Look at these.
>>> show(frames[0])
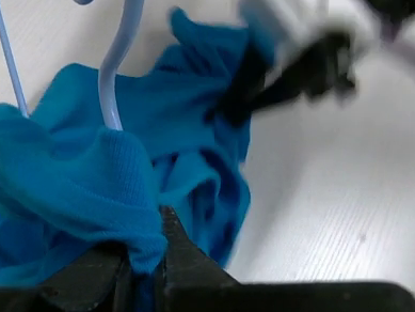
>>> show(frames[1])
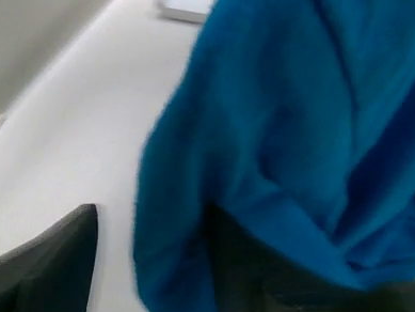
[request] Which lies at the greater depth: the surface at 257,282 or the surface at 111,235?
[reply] The surface at 111,235.
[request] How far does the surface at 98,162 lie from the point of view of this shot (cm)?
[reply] About 47.3 cm.
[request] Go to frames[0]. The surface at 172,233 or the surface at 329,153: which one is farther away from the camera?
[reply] The surface at 329,153.
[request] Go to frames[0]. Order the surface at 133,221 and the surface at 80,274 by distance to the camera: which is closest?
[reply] The surface at 80,274.
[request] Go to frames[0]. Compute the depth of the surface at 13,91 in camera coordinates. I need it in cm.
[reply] About 37.3 cm.
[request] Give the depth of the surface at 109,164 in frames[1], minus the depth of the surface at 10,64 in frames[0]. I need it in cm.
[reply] 8.9 cm.
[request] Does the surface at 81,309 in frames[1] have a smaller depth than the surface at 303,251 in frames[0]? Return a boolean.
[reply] True
